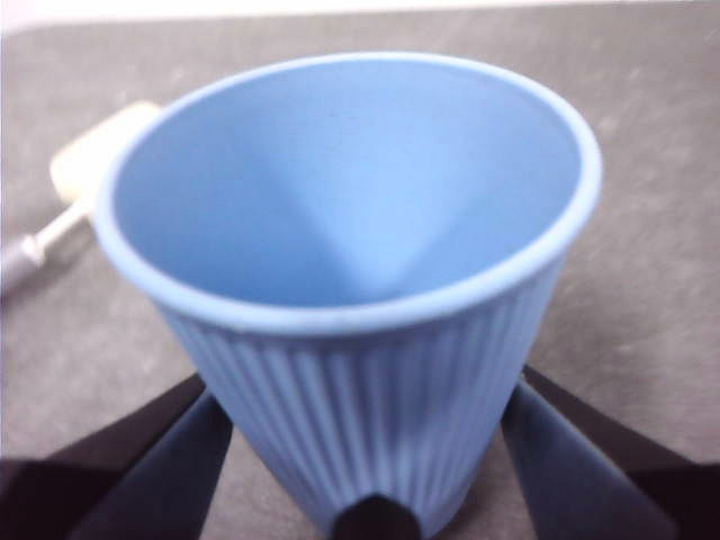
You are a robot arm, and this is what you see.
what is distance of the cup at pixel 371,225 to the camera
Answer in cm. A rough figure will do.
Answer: 13 cm or so.
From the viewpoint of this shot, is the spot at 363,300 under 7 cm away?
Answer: no
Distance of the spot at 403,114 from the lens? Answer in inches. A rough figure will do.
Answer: It's 4 in away.
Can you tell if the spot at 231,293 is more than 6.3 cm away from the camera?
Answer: yes
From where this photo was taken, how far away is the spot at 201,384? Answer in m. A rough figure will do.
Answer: 0.11 m, roughly.
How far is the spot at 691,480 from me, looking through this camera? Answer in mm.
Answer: Estimated at 72 mm.
